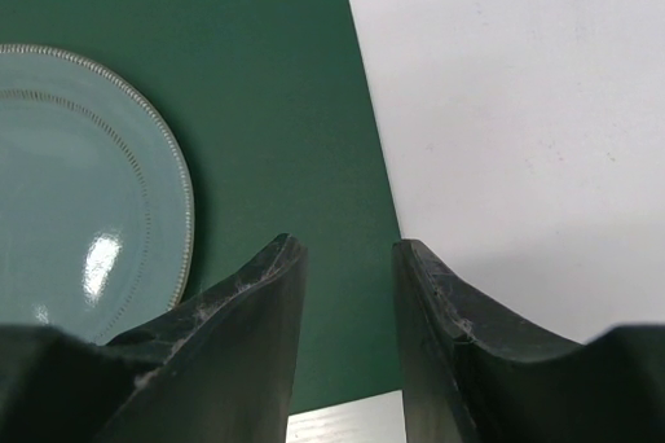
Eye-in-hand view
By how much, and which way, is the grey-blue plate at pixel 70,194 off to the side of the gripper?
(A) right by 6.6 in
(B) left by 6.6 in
B

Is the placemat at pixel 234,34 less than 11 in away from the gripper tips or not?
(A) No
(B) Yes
B

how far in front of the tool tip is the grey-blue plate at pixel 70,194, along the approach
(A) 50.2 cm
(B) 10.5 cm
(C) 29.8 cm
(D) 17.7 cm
B

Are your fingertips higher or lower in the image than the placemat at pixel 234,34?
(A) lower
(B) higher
A

